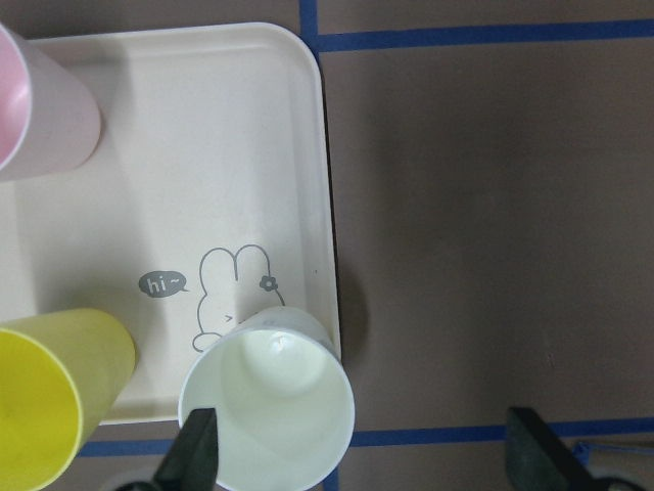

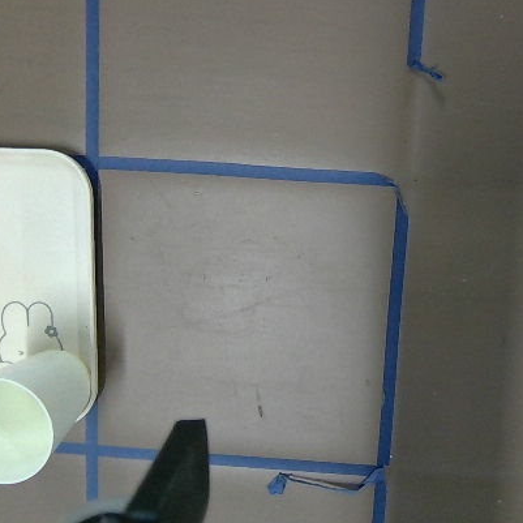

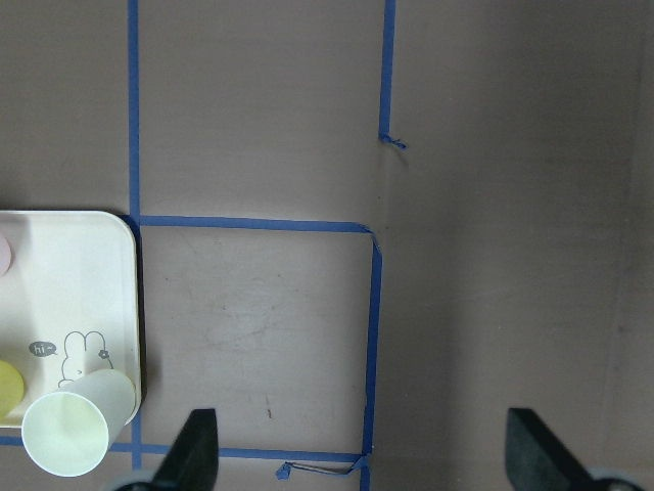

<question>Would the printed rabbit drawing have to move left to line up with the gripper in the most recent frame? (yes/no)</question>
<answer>No</answer>
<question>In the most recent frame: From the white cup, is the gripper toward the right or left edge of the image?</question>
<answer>right</answer>
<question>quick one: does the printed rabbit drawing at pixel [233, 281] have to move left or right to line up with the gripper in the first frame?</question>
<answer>right</answer>
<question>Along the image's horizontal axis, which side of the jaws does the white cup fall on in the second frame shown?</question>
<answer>left</answer>
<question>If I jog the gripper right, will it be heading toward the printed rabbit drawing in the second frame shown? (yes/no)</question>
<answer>No</answer>
